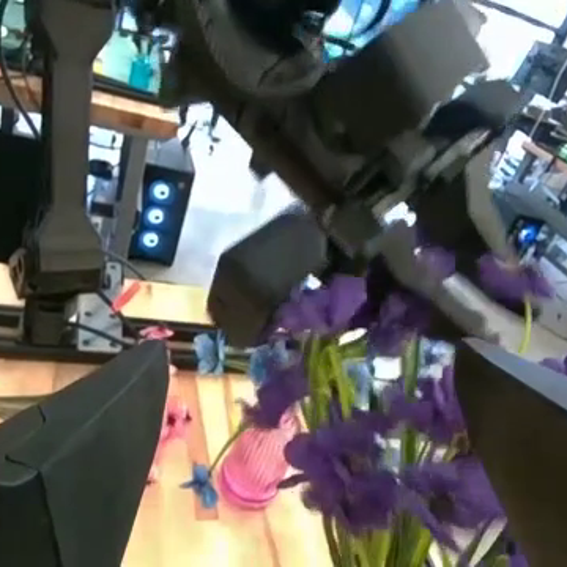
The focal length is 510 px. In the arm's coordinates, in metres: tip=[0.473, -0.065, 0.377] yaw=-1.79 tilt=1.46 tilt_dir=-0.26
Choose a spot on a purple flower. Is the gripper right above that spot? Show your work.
Purple flower: at (333, 298)
Spot straight below the gripper: below the picture
Offset right in the picture ≈ 0.021 m
Offset up in the picture ≈ 0.086 m
Picture right, in the arm's axes = (cos(yaw), sin(yaw)) = (cos(-1.79), sin(-1.79)) = (-0.217, -0.976)
Picture up, in the arm's axes = (-sin(yaw), cos(yaw)) = (0.976, -0.217)
Move = offset right * picture right + offset up * picture up = 0.021 * (-0.217, -0.976) + 0.086 * (0.976, -0.217) = (0.079, -0.039) m
Goal = tip + move = (0.473, -0.065) + (0.079, -0.039) = (0.552, -0.104) m
Length of the move = sqrt(0.079^2 + (-0.039)^2) = 0.088 m
Lined up (within 0.02 m)? 0.088 >= 0.02, so no
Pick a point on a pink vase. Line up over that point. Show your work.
Pink vase: at (252, 466)
Spot straight below the gripper: below the picture
Offset right in the picture ≈ 0.065 m
Offset up in the picture ≈ 0.265 m
Picture right, in the arm's axes = (cos(yaw), sin(yaw)) = (cos(-1.79), sin(-1.79)) = (-0.217, -0.976)
Picture up, in the arm's axes = (-sin(yaw), cos(yaw)) = (0.976, -0.217)
Move = offset right * picture right + offset up * picture up = 0.065 * (-0.217, -0.976) + 0.265 * (0.976, -0.217) = (0.245, -0.121) m
Goal = tip + move = (0.473, -0.065) + (0.245, -0.121) = (0.718, -0.186) m
Length of the move = sqrt(0.245^2 + (-0.121)^2) = 0.273 m
Already lined up (within 0.02 m)? 0.273 >= 0.02, so no
